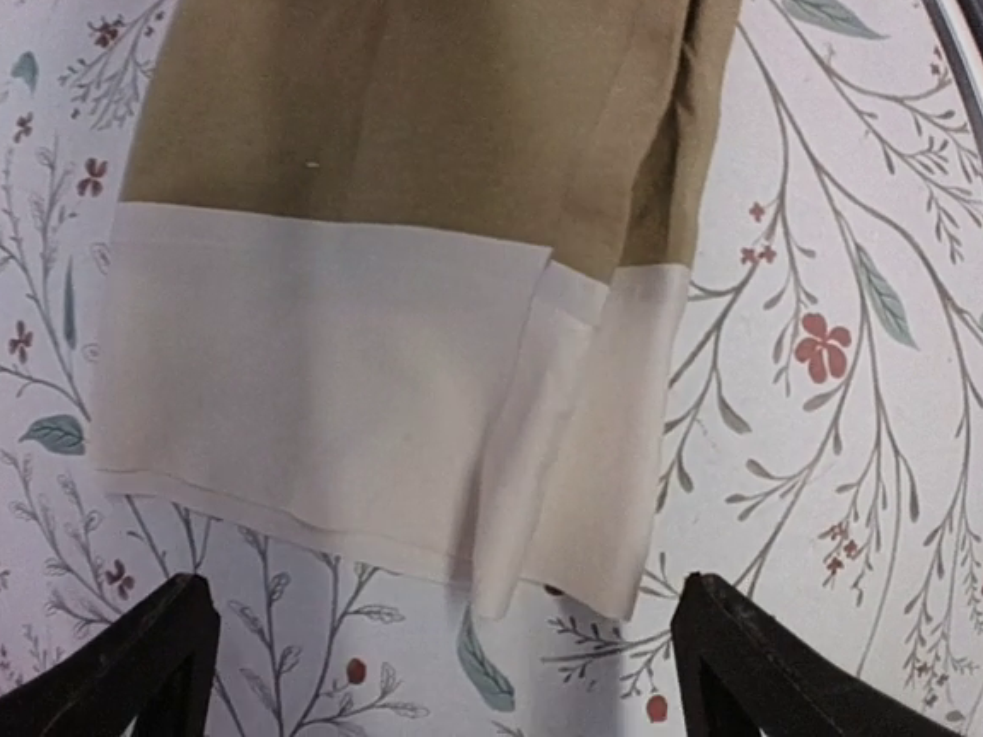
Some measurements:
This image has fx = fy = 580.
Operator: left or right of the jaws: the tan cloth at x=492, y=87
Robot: right
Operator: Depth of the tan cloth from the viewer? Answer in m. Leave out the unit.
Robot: 0.130
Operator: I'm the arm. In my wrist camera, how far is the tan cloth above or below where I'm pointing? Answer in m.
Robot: 0.081 up
